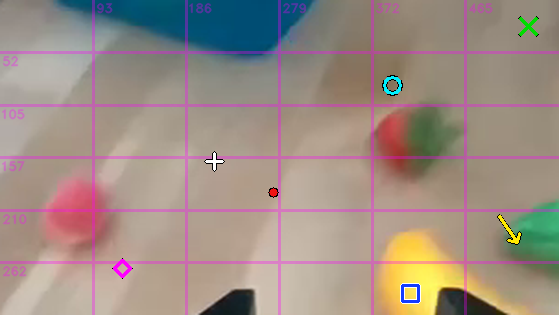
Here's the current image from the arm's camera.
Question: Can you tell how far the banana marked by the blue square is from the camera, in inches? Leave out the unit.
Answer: 9.2

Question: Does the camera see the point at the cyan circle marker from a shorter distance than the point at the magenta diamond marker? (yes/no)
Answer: No

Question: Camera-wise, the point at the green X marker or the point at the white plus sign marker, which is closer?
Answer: point at the white plus sign marker

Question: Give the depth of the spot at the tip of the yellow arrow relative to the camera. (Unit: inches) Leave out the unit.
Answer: 10.6

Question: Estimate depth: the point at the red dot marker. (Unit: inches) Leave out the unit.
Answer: 11.9

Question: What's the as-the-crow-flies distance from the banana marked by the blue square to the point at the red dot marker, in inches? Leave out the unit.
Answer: 3.8

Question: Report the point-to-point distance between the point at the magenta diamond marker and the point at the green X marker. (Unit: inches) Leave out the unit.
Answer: 12.4

